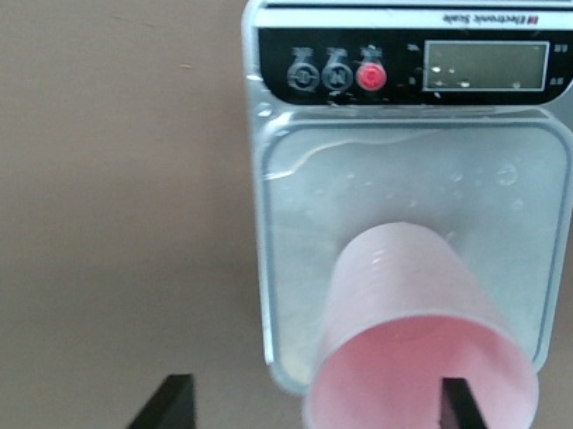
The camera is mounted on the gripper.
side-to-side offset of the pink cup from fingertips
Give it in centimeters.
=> right 4.8
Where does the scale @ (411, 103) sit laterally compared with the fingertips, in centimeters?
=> right 3.6
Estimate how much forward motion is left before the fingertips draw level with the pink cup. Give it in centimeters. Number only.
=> 6.5
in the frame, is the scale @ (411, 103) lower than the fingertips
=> no
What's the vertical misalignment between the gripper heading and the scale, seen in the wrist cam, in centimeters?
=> up 9.5
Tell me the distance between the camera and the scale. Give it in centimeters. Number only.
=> 23.7
